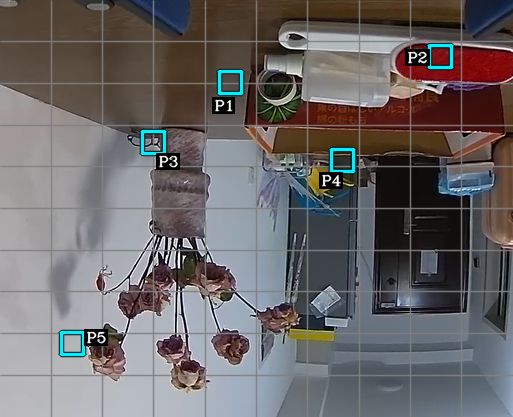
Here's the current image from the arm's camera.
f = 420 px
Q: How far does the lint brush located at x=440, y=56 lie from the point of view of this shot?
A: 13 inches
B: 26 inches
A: A: 13 inches
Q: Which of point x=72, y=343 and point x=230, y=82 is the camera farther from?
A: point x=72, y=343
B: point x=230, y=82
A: A: point x=72, y=343
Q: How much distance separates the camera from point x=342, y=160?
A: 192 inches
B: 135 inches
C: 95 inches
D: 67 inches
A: B: 135 inches
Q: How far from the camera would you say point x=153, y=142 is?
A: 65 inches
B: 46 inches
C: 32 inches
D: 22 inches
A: B: 46 inches
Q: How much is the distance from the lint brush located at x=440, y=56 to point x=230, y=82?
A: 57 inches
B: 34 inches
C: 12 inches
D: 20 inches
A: C: 12 inches
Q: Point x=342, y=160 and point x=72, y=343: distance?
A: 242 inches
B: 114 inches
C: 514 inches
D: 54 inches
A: B: 114 inches
